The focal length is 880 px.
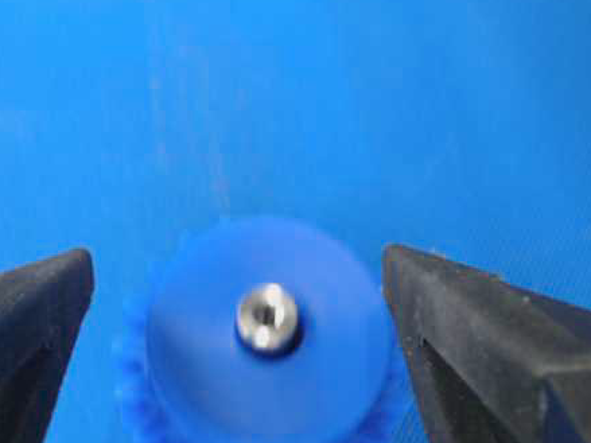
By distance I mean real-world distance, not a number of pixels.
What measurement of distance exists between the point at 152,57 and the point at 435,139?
0.274 ft

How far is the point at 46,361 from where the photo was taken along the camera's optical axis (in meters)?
0.13

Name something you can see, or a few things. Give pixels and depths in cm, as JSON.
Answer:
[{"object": "raised hub", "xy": [226, 395], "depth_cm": 16.2}, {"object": "shaft", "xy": [268, 317], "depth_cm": 16.7}]

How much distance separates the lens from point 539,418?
3.95 inches

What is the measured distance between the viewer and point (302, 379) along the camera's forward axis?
0.542ft

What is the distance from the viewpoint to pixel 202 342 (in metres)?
0.17

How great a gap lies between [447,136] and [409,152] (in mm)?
13

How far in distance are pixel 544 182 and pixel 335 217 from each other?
5.9cm

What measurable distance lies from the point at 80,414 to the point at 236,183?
0.07 m

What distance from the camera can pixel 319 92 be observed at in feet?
0.82

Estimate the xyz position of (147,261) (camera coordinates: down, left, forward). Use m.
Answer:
(0.010, 0.037, 0.220)

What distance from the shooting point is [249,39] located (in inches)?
10.10

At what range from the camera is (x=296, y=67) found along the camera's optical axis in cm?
25.3

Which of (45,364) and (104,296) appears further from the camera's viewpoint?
(104,296)

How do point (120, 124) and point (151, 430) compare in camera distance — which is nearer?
point (151, 430)

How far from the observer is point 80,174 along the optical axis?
0.754ft

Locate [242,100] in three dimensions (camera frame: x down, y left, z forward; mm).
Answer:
(-34, 15, 246)

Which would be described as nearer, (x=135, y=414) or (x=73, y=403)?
(x=135, y=414)
